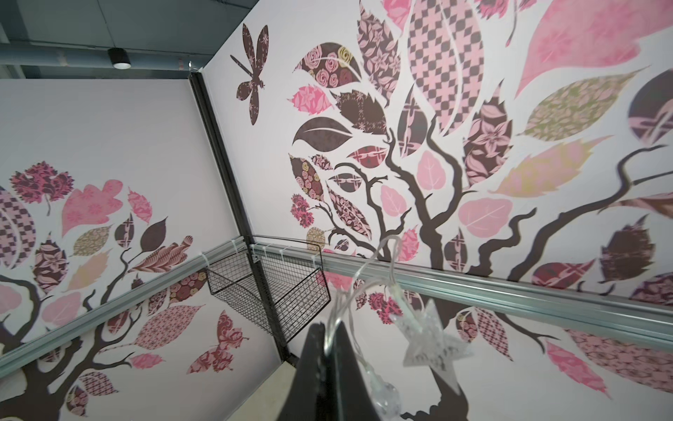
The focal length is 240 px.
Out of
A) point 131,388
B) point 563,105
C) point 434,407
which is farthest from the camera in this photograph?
point 131,388

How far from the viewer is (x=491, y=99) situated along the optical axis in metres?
0.287

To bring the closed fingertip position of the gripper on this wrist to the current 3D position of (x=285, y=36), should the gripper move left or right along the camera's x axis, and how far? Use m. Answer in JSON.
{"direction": "left", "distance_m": 0.083}

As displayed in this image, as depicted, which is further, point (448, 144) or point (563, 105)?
point (448, 144)

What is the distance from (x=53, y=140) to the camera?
0.514 meters

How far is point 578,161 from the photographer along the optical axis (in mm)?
258

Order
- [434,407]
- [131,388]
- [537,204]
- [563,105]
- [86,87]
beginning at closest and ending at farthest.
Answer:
1. [563,105]
2. [537,204]
3. [434,407]
4. [86,87]
5. [131,388]

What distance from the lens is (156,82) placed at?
0.647 m

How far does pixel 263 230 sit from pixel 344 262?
341 millimetres

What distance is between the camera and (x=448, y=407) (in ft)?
1.598

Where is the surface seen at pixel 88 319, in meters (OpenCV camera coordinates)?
(-0.534, 0.243, 0.525)

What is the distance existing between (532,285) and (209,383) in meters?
0.873

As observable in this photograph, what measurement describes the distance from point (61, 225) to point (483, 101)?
0.832 meters

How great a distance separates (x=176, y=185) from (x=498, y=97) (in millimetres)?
756

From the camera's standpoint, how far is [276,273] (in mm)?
769

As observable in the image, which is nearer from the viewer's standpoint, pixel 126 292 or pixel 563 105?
pixel 563 105

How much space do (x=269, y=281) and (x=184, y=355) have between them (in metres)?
0.299

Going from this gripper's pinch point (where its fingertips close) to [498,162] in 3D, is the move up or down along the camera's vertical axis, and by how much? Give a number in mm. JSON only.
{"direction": "up", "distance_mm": 99}

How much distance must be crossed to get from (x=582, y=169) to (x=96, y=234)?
2.917 feet

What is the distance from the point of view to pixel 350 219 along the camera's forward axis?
501 mm

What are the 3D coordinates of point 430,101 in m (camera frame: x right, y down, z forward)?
(0.143, -0.132, 0.330)

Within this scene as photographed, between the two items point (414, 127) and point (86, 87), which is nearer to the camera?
point (414, 127)

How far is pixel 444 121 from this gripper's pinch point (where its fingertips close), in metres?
0.323

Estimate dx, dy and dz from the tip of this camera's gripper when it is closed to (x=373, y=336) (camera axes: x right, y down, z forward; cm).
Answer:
(11.1, 25.3, 47.9)

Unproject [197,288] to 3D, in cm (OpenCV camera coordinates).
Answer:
(-39.5, 24.2, 71.3)

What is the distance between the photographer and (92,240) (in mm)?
554

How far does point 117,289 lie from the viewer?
58.5cm
